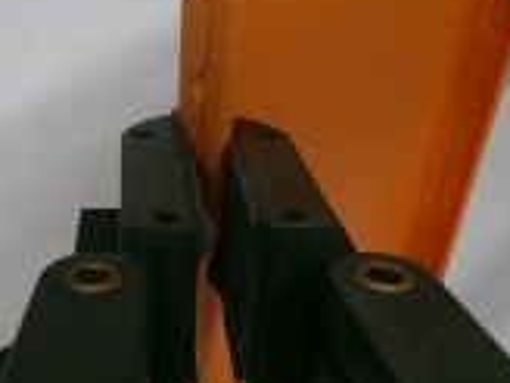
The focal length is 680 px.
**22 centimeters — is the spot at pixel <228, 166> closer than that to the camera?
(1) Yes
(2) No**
1

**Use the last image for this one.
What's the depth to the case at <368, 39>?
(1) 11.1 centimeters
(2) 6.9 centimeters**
1

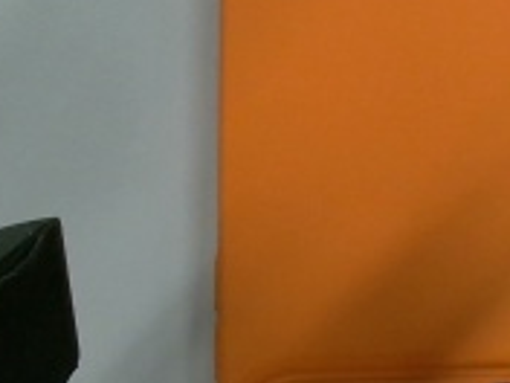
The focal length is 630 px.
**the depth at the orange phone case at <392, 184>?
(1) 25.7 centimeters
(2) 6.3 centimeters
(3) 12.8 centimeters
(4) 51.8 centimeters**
3

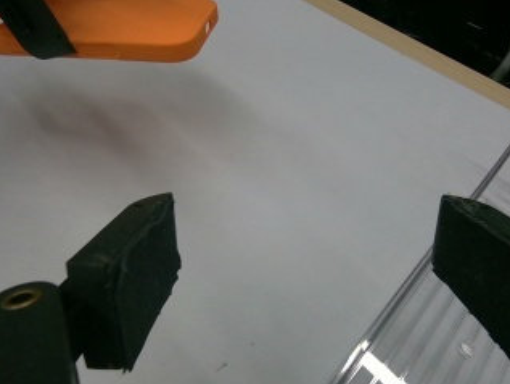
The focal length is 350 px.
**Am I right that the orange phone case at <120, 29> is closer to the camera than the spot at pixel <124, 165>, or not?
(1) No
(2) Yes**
2

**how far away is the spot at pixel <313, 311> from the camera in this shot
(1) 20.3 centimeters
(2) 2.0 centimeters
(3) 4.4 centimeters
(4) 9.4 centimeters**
1

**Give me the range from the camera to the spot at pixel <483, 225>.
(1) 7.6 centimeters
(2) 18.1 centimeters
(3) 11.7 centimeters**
1

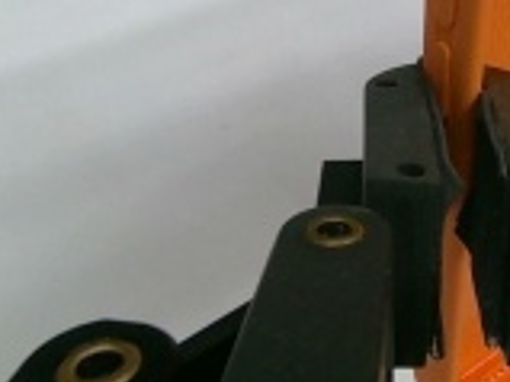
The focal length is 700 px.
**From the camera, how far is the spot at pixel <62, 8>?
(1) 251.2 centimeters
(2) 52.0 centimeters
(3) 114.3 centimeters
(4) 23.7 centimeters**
4

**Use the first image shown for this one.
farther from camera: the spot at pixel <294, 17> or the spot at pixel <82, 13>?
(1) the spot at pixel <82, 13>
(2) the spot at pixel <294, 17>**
1

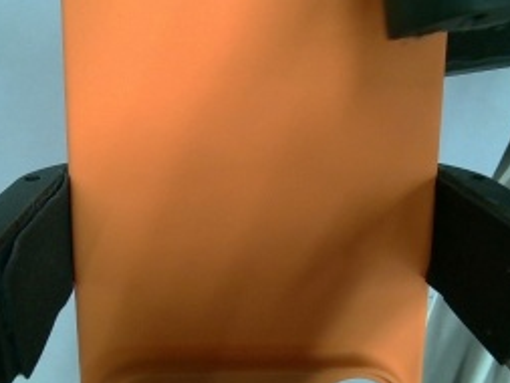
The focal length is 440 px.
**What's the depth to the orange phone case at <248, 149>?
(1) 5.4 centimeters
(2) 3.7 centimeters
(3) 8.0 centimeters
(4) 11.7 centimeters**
3

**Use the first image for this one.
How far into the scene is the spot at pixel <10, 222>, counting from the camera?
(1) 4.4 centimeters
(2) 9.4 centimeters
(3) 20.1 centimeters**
3

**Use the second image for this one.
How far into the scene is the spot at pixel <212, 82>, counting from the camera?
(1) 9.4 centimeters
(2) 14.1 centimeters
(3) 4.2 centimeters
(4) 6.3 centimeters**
2

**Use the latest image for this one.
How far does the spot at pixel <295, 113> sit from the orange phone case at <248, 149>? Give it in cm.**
1.1 centimeters

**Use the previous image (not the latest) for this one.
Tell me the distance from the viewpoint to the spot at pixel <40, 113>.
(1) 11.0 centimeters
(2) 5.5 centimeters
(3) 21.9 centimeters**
3

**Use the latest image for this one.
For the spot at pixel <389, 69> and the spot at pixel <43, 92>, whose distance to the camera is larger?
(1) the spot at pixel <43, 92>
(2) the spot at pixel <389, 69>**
1

